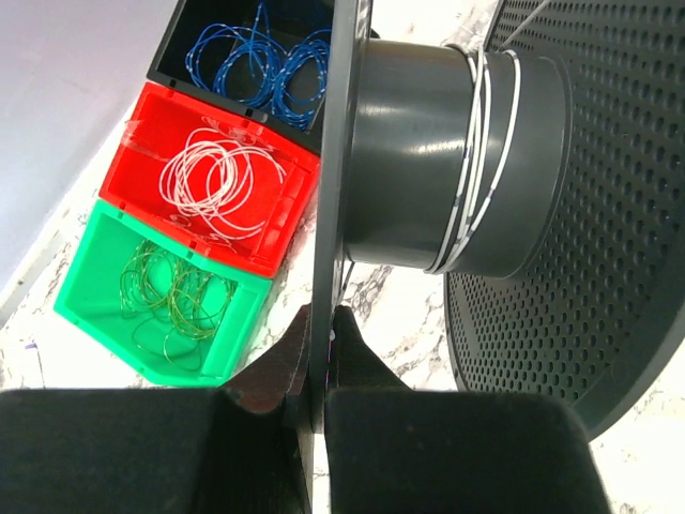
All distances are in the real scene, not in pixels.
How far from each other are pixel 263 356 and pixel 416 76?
0.305 feet

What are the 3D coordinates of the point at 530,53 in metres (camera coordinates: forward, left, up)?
(0.144, -0.064, 0.073)

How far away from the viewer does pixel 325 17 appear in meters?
0.365

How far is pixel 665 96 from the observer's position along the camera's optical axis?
0.290 ft

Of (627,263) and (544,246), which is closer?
(627,263)

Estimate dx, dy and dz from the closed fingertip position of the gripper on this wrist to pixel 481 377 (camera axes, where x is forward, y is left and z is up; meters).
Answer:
(0.013, -0.059, -0.026)

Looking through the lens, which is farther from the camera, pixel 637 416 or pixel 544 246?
pixel 637 416

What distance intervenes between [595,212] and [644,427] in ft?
0.995

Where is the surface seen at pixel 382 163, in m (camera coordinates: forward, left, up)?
(0.127, -0.011, 0.030)

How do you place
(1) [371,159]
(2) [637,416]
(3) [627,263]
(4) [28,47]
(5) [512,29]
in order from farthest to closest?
1. (4) [28,47]
2. (2) [637,416]
3. (5) [512,29]
4. (1) [371,159]
5. (3) [627,263]

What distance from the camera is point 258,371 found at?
0.288ft

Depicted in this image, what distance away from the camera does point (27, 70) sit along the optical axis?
15.73 inches

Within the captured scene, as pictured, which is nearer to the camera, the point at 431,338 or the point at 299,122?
the point at 431,338

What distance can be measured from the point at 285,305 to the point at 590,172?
1.115 ft

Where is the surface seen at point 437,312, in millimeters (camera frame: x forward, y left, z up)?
(373, -81, -44)

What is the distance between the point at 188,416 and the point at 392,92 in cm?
11.6

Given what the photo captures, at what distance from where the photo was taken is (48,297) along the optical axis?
52.1 cm

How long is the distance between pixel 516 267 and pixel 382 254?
1.79 inches

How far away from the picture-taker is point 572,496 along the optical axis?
0.093 ft

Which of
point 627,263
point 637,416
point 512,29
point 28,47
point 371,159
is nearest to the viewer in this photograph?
point 627,263

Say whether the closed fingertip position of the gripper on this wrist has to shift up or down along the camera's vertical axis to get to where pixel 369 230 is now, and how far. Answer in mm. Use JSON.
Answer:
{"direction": "up", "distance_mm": 29}

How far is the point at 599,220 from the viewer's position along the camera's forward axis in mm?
107

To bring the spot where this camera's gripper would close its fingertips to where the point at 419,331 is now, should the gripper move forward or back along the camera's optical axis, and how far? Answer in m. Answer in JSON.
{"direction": "forward", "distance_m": 0.227}

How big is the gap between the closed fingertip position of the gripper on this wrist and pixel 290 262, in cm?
27.6

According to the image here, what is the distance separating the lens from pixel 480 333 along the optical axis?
0.165 meters

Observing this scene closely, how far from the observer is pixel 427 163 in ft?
0.416

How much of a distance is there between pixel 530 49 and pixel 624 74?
5.3cm
